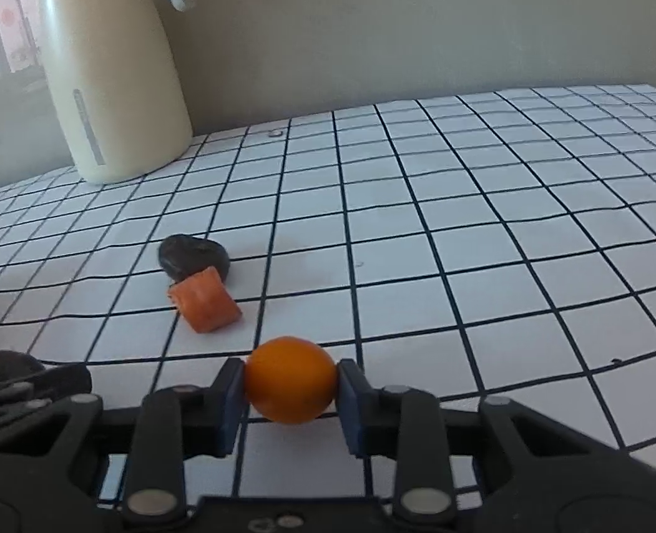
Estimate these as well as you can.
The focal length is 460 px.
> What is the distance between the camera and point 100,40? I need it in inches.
Roughly 13.7 in
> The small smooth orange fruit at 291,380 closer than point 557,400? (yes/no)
Yes
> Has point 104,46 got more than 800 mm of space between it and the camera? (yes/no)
No
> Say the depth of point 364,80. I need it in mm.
Roughly 491 mm
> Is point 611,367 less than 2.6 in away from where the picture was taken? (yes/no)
No
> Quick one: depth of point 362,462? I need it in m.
Roughly 0.155 m
